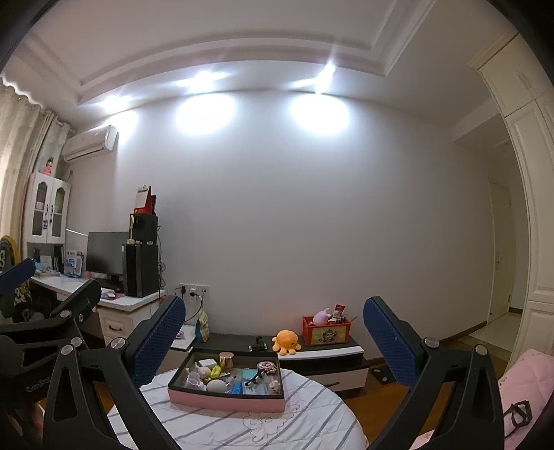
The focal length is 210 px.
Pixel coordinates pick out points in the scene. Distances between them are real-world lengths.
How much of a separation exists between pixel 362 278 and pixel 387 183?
872mm

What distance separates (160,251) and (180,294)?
386 mm

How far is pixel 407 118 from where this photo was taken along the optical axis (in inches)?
68.00

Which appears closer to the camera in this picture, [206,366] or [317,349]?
[206,366]

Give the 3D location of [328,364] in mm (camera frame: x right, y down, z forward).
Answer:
(366, 838, 1196)

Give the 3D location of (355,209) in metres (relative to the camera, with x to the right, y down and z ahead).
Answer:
(0.672, -0.228, 1.643)

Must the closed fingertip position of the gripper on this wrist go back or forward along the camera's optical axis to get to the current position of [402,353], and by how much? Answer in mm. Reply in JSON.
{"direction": "back", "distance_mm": 61}

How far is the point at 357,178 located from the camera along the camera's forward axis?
65.38 inches

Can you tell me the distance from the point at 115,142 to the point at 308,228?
2126 mm

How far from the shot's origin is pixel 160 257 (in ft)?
5.11

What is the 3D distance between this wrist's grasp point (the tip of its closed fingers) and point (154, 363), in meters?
0.08

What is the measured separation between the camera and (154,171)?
160.3 centimetres

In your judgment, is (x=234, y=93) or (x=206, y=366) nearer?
(x=206, y=366)

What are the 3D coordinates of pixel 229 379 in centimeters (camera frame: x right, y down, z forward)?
(-12.2, 39.9, 49.6)

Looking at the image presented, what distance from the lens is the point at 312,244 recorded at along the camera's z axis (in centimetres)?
161.0

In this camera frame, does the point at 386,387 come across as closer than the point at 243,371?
No

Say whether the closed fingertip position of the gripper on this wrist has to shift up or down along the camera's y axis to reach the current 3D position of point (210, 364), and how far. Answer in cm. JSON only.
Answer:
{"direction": "down", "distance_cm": 35.3}

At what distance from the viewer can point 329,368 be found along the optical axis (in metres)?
1.18

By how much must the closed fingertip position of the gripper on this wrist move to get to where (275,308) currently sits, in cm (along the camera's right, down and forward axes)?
(2.0, 50.9, 143.7)

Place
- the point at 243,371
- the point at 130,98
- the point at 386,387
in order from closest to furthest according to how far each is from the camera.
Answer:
the point at 243,371
the point at 386,387
the point at 130,98

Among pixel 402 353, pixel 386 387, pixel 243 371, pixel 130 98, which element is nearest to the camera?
pixel 402 353

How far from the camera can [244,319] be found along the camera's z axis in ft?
5.09

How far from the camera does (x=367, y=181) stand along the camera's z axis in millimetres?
1663

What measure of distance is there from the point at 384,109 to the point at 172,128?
213.2cm

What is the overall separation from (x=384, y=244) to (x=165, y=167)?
1.98 metres

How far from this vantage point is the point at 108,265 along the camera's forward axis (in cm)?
136.4

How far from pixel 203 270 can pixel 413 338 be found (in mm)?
1622
